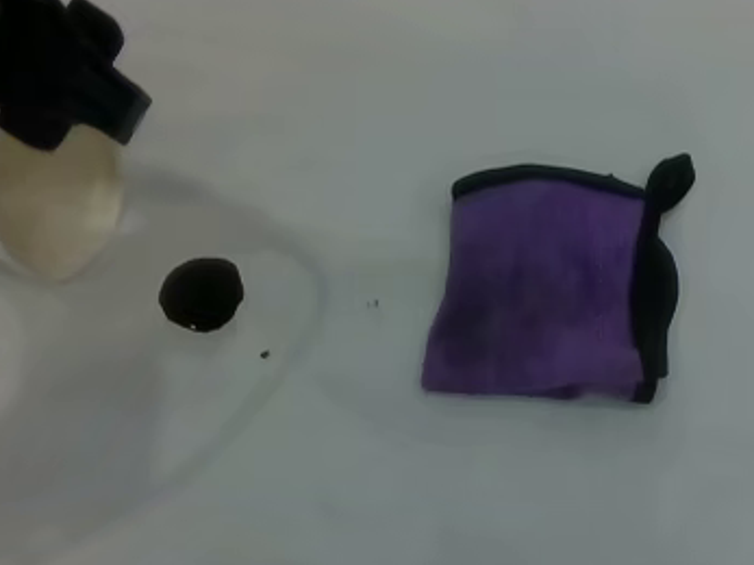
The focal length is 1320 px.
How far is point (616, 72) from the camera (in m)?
0.671
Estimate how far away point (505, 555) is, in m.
0.533
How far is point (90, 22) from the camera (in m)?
0.490
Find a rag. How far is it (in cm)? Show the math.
Pixel: (542, 314)
Endpoints: (448, 269), (678, 280)
Size in pixels = sqrt((678 - 448)^2 + (280 - 269)^2) = 230 px
Real size ≈ 10.4 cm
Distance from the camera = focal length * real size / size in pixels = 1320 * 10.4 / 230 = 59.7 cm
